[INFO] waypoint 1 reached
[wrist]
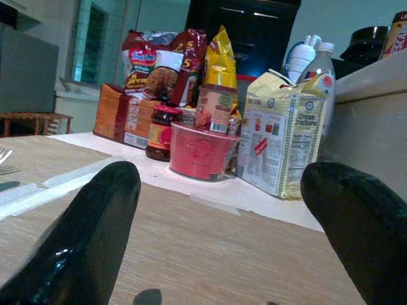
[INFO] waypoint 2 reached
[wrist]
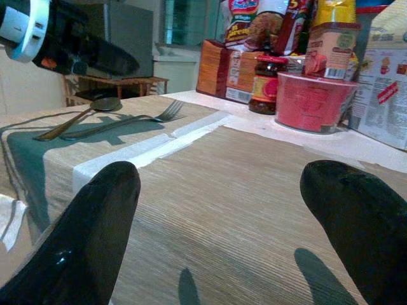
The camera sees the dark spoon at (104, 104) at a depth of 39.6 cm.
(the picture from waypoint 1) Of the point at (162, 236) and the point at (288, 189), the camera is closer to the point at (162, 236).
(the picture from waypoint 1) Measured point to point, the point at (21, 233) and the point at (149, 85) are 42.2 cm apart.
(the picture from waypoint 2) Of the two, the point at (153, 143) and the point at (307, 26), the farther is the point at (307, 26).
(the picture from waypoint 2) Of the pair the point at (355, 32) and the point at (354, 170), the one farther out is the point at (355, 32).
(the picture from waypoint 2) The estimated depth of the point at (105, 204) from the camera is 6.8 cm.
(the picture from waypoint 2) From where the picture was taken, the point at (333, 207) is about 8.2 cm away.
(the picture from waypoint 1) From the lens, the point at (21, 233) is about 18.6 cm away.
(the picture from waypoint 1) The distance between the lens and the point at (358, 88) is 40.1 cm.
